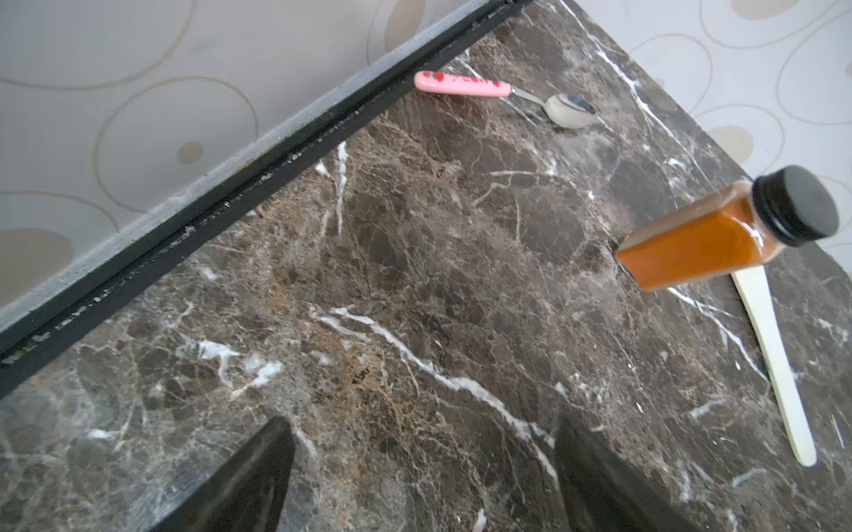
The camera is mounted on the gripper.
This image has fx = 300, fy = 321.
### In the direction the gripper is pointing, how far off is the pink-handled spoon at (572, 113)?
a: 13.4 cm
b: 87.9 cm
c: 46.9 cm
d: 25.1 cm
d

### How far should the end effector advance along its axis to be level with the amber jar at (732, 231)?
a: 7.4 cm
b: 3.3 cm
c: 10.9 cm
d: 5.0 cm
c

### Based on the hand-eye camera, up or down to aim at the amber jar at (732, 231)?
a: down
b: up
b

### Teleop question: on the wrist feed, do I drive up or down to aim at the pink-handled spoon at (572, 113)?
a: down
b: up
b

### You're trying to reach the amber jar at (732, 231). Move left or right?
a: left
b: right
b

